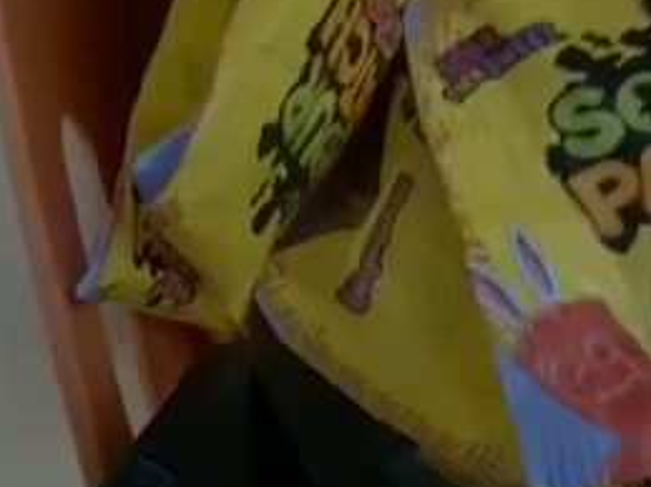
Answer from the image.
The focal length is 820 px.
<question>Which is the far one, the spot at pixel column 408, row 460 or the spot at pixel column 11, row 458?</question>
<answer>the spot at pixel column 11, row 458</answer>
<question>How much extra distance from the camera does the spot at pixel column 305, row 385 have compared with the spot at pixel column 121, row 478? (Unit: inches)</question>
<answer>1.0 inches</answer>
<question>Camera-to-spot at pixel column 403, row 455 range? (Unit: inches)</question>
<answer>3.0 inches</answer>
